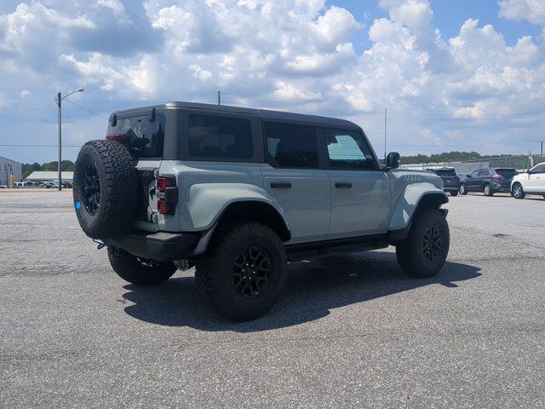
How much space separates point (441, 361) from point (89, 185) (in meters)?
3.66

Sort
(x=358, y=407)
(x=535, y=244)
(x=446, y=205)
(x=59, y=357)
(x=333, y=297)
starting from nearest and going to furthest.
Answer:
1. (x=358, y=407)
2. (x=59, y=357)
3. (x=333, y=297)
4. (x=535, y=244)
5. (x=446, y=205)

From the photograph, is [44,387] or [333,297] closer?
[44,387]

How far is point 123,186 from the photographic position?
4.50 m

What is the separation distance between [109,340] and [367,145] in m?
3.94

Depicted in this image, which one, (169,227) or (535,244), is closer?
(169,227)

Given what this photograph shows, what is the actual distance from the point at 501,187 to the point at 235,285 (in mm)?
24944

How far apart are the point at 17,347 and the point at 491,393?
367 centimetres

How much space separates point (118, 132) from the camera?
5.39m

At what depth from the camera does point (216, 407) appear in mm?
3100

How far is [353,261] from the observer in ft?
26.3

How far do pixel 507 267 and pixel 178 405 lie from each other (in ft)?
19.9

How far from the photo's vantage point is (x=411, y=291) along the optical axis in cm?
600

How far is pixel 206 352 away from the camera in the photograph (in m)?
4.00

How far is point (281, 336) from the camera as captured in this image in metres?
4.38

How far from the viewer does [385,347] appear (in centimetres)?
412

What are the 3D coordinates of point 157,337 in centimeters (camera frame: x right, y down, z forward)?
(-101, 118, 434)

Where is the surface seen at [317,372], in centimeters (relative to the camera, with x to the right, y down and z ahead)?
(33, 124, 362)

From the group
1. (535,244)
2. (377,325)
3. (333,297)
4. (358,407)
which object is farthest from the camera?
(535,244)

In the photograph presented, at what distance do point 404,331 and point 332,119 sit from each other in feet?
9.08

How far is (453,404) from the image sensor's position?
3.18 meters

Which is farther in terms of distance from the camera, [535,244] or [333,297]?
[535,244]

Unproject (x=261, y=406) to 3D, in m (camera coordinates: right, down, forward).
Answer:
(-0.07, 1.28, 3.13)
